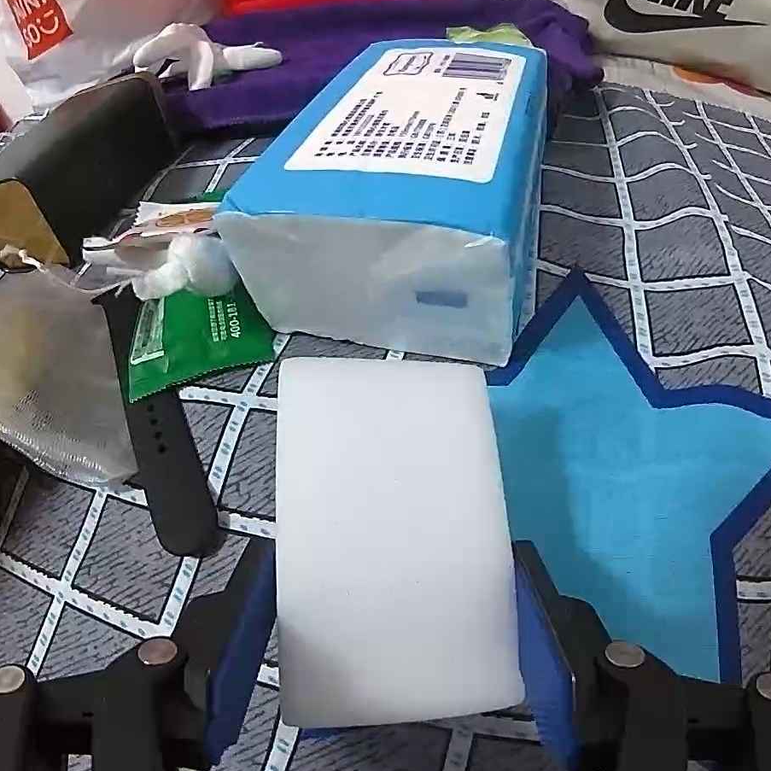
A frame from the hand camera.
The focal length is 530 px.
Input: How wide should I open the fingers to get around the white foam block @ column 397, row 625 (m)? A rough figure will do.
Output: The breadth of the white foam block @ column 397, row 625 is about 0.05 m.
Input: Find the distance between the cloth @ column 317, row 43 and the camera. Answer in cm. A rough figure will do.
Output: Looking through the camera, the cloth @ column 317, row 43 is about 37 cm away.
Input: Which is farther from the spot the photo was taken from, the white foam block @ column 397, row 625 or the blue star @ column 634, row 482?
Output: Between the white foam block @ column 397, row 625 and the blue star @ column 634, row 482, the object deeper in the scene is the blue star.
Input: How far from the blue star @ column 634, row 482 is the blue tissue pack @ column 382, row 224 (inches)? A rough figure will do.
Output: A straight line from the blue tissue pack @ column 382, row 224 to the blue star @ column 634, row 482 would be 4 in long.
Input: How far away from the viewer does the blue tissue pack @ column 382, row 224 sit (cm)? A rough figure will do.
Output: The estimated depth of the blue tissue pack @ column 382, row 224 from the camera is 13 cm.
